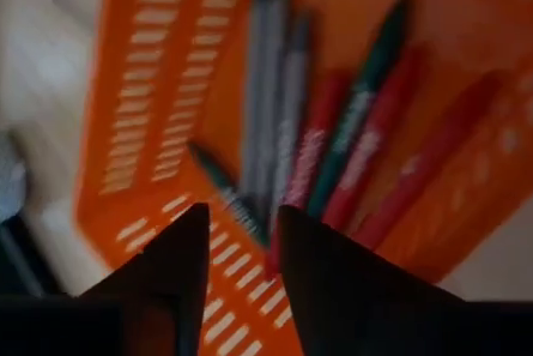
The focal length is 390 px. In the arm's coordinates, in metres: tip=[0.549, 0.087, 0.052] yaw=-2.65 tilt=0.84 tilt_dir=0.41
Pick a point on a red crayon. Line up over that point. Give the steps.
Red crayon: at (454, 127)
Going straight down, the gripper lands at: (332, 188)
Offset right in the picture ≈ 0.033 m
Offset up in the picture ≈ 0.026 m
Picture right, in the arm's axes = (cos(yaw), sin(yaw)) = (cos(-2.65), sin(-2.65)) = (-0.882, -0.472)
Picture up, in the arm's axes = (-sin(yaw), cos(yaw)) = (0.472, -0.882)
Move = offset right × picture right + offset up × picture up = 0.033 × (-0.882, -0.472) + 0.026 × (0.472, -0.882) = (-0.017, -0.039) m
Goal = tip + move = (0.549, 0.087) + (-0.017, -0.039) = (0.532, 0.048) m
Distance to move = √((-0.017)² + (-0.039)²) = 0.043 m
Lined up before moving (within 0.02 m)? 0.043 ≥ 0.02, so no
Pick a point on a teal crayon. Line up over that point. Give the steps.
Teal crayon: at (219, 178)
Going straight down, the gripper lands at: (332, 188)
Offset right in the picture ≈ -0.055 m
Offset up in the picture ≈ -0.009 m (measured in the arm's xy plane; from this camera angle, the point appears above the landing spot)
Picture right, in the arm's axes = (cos(yaw), sin(yaw)) = (cos(-2.65), sin(-2.65)) = (-0.882, -0.472)
Picture up, in the arm's axes = (-sin(yaw), cos(yaw)) = (0.472, -0.882)
Move = offset right × picture right + offset up × picture up = -0.055 × (-0.882, -0.472) + (-0.009) × (0.472, -0.882) = (0.044, 0.034) m
Goal = tip + move = (0.549, 0.087) + (0.044, 0.034) = (0.593, 0.121) m
Distance to move = √(0.044² + 0.034²) = 0.056 m
Lined up before moving (within 0.02 m)? 0.056 ≥ 0.02, so no
